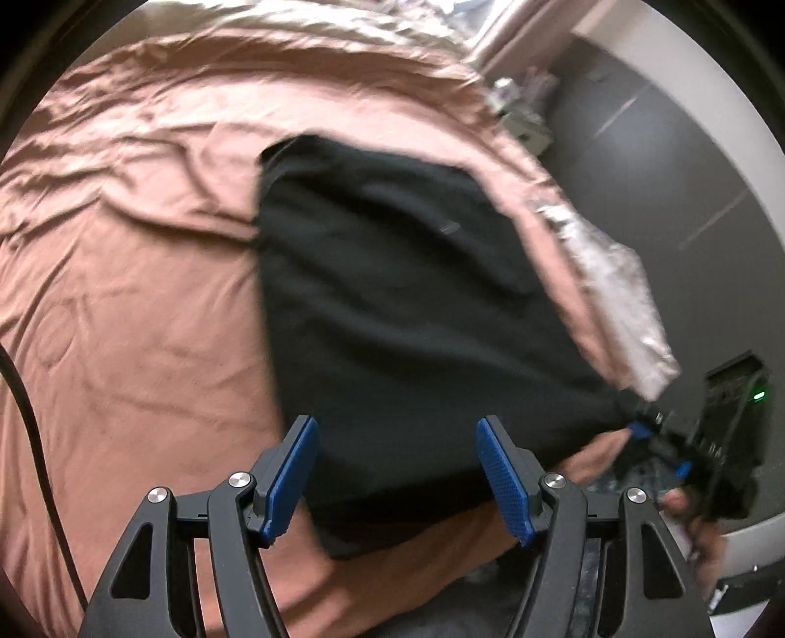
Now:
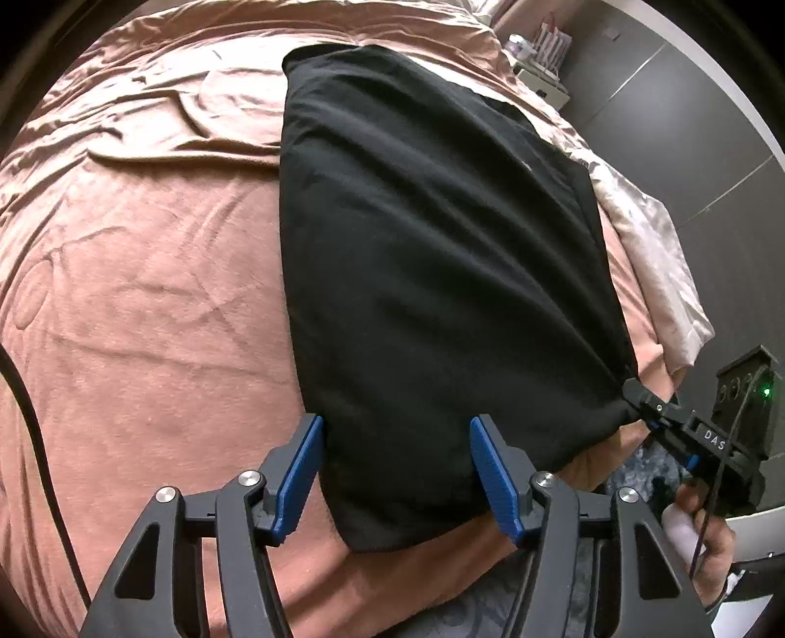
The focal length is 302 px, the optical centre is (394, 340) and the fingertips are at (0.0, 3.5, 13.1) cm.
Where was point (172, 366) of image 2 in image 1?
[194, 419]
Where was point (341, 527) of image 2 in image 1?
[325, 537]
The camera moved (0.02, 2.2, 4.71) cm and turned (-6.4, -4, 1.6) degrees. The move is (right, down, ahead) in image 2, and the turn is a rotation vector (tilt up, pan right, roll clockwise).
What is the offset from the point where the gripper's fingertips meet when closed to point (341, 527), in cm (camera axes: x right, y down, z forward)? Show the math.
Match in image 1: (325, 537)
Lens distortion: too large to triangulate
Depth by eye ≈ 11.6 cm
Right of the camera ≈ -2.4 cm
Down from the camera ≈ 8.5 cm
From the fingertips = (right, down, depth) − fingertips = (-2.4, 8.5, 11.6) − (0.0, 3.5, 13.1) = (-2.4, 5.0, -1.5) cm
Between the fingers? no
